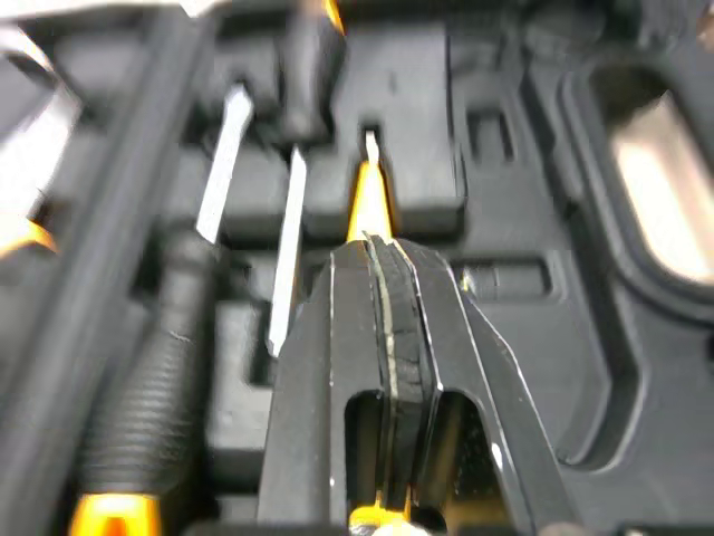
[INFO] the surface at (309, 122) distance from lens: 5 inches
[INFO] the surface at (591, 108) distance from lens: 5 inches
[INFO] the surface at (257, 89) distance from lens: 6 inches
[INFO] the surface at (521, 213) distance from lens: 5 inches
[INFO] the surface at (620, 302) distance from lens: 4 inches
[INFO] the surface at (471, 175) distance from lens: 5 inches
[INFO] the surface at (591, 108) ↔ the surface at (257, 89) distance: 4 inches
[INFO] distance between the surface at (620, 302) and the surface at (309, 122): 4 inches
